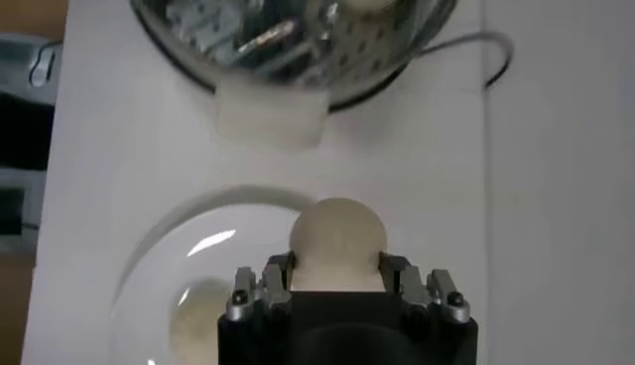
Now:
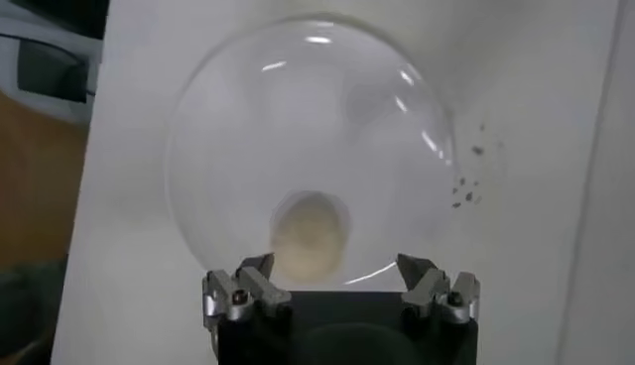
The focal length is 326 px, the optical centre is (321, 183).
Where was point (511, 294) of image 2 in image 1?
out of view
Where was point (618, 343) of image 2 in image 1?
out of view
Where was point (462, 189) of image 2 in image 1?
hidden
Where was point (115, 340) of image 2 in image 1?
out of view
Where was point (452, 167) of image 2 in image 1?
hidden
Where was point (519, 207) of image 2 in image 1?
hidden
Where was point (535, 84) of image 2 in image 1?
[409, 240]
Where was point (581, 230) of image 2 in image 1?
hidden
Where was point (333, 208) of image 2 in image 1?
out of view
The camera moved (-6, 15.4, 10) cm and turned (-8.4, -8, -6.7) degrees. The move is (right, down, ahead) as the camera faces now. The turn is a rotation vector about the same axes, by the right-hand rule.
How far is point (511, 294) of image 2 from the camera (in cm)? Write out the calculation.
Same point in image 1: out of view, so can't triangulate
Depth by eye ≈ 39.7 cm
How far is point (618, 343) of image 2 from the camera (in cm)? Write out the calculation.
Same point in image 1: out of view, so can't triangulate
Depth by eye ≈ 40.6 cm
